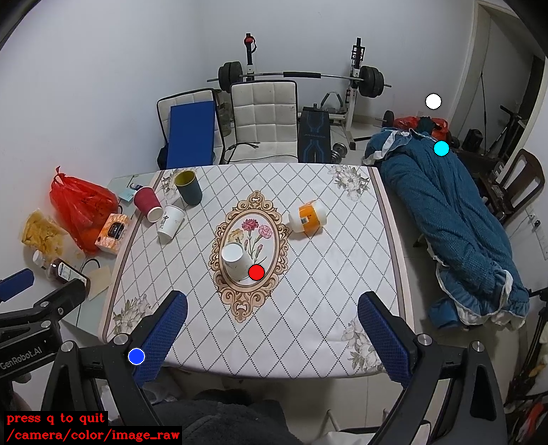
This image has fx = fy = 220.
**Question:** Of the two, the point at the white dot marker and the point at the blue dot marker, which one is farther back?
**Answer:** the point at the white dot marker

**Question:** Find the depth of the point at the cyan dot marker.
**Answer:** 1340 millimeters

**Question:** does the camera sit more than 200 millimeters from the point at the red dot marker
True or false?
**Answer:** true

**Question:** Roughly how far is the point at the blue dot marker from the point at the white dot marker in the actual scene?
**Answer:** 2887 millimeters

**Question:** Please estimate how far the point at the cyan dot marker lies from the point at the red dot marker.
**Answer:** 1806 millimeters

